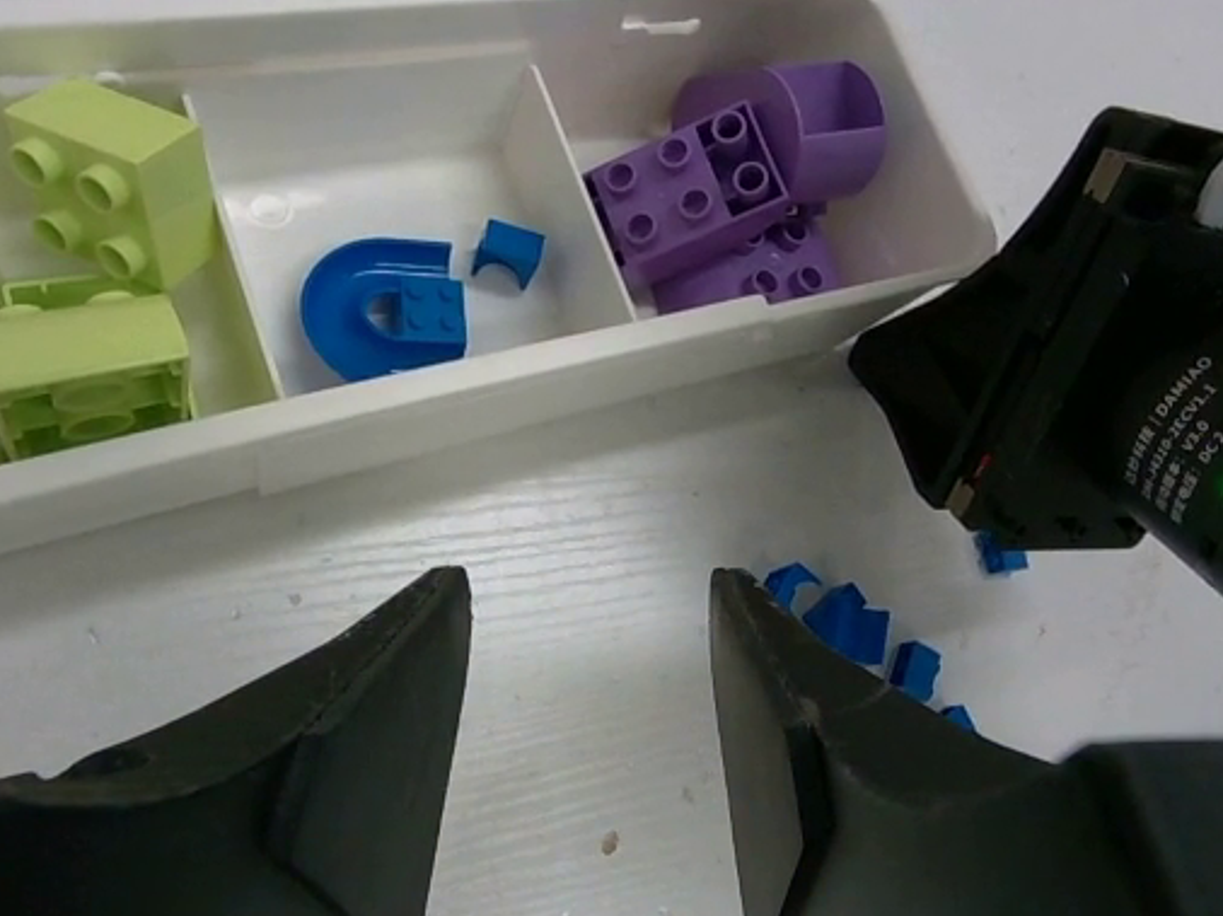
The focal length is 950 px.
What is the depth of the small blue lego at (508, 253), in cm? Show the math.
Physical span ≈ 1.6 cm
Endpoints: (478, 244), (538, 263)
Span in pixels = √((538 - 478)² + (263 - 244)²) = 63 px
Depth = focal length × physical span / span in pixels = 950 × 1.6 / 63 = 24.1 cm
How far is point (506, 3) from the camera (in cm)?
22.2
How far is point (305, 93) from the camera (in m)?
0.219
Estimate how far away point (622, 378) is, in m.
0.234
